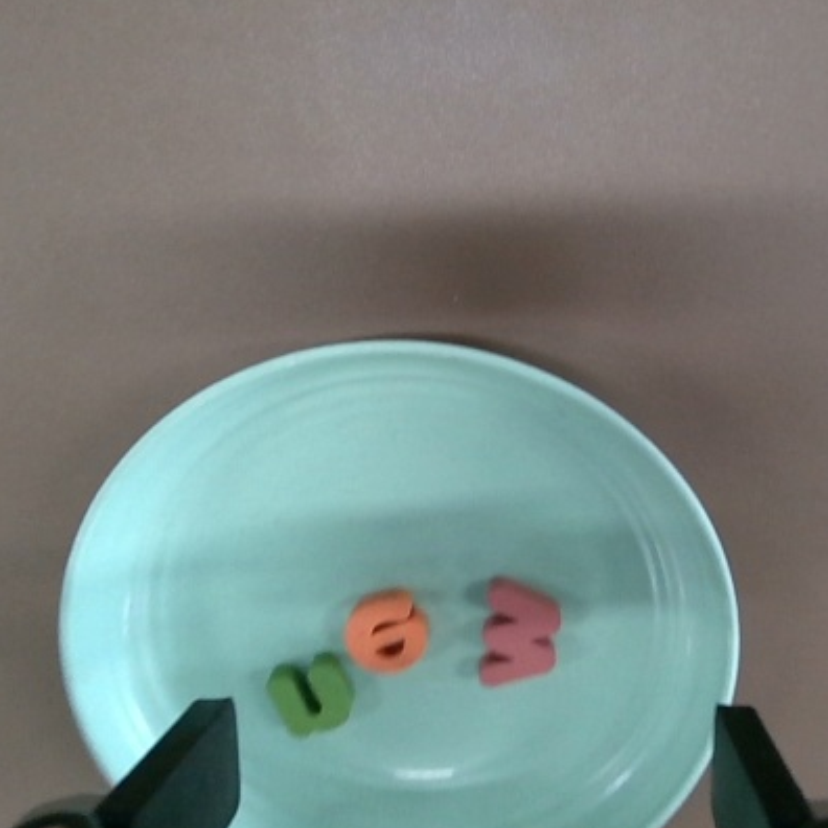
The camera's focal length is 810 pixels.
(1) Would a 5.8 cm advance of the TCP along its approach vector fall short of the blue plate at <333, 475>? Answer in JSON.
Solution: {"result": true}
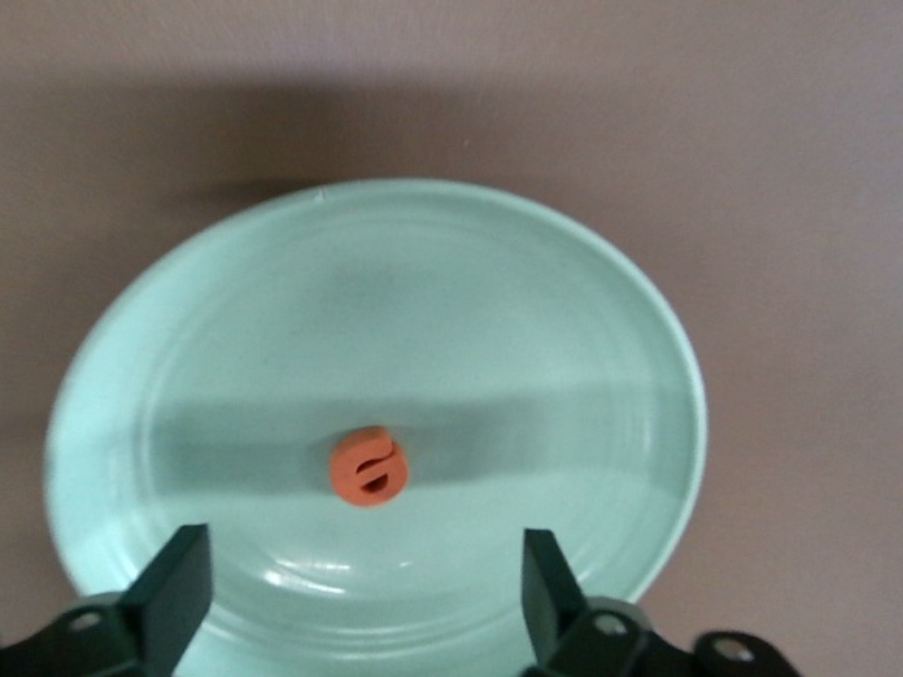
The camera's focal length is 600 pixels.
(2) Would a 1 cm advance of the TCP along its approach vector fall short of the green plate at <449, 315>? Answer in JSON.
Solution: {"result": true}
